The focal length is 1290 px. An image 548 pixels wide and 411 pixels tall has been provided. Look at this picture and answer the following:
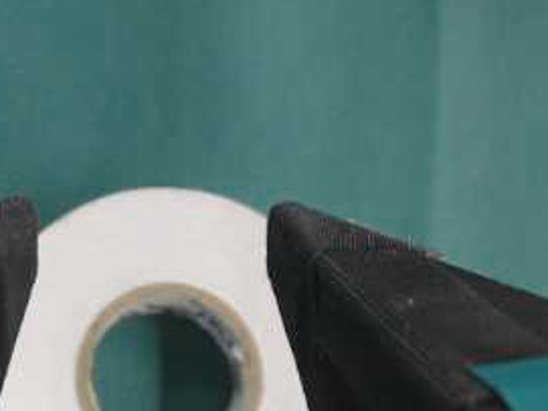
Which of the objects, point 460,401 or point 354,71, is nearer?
point 460,401

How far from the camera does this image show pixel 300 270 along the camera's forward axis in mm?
146

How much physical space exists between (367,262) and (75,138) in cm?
15.9

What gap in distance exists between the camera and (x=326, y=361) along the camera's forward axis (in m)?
0.14

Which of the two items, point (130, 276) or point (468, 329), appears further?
point (130, 276)

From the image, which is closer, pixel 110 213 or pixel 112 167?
pixel 110 213

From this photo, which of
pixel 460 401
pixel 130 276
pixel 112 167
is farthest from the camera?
pixel 112 167

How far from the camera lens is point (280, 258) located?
16.0 centimetres

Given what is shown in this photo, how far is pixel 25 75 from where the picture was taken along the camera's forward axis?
0.28 meters

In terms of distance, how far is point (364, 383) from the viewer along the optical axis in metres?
0.11

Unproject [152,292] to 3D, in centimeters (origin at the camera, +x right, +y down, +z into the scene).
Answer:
(-2.4, 1.8, 25.8)

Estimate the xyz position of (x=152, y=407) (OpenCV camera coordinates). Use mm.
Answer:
(-25, 42, 269)

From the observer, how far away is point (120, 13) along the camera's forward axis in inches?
11.34

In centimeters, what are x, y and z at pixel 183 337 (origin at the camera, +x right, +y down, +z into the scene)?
(-1.9, 2.8, 27.4)

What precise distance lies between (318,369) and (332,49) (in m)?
0.16

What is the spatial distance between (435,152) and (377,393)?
191 mm

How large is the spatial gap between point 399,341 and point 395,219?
7.36 inches

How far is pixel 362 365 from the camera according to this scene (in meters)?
0.11

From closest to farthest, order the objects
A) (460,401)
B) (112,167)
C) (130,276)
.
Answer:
(460,401), (130,276), (112,167)

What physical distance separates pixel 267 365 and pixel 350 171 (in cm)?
5.3

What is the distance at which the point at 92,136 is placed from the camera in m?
0.28

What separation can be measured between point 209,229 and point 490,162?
0.238 feet

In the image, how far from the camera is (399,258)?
133mm
